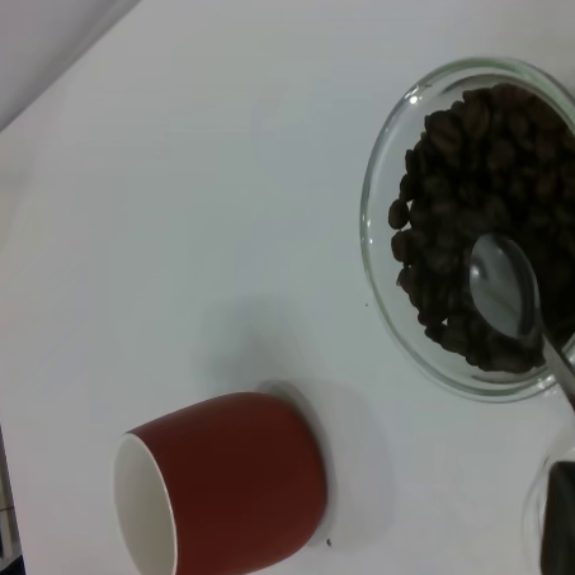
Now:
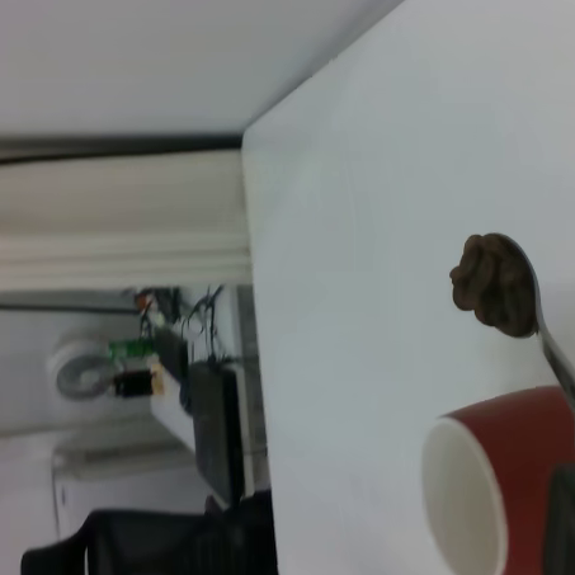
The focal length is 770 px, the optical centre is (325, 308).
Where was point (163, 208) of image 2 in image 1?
out of view
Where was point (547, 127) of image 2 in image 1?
[219, 163]
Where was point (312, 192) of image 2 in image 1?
[34, 228]
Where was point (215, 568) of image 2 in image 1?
out of view
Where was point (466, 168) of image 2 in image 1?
[162, 201]
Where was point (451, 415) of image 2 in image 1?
[133, 431]
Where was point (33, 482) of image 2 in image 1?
out of view
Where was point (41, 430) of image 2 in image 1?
out of view
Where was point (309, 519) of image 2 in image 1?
[56, 566]
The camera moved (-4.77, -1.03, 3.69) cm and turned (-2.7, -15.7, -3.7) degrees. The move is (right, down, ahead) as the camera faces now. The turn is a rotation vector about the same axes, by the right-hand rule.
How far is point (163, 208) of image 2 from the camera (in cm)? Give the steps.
Match in image 1: out of view, so can't triangulate
Estimated depth ≈ 92.6 cm
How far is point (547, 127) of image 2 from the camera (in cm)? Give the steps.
Match in image 1: (219, 163)
Lens distortion: small
With the camera's turn undone = (219, 163) rotated by (2.7, 15.7, 3.7) degrees = (442, 125)
Parallax in x = 442 − 547 = -105 px
Pixels from centre = 442 − 325 = 117 px
Depth = (focal length × move right − pixels from centre × move ahead) ÷ parallax = (770 × (-4.77) − 117 × 3.69) ÷ (-105) = (-3672.9 − 431.73) ÷ (-105) = -4104.63 ÷ (-105) = 39.1 cm
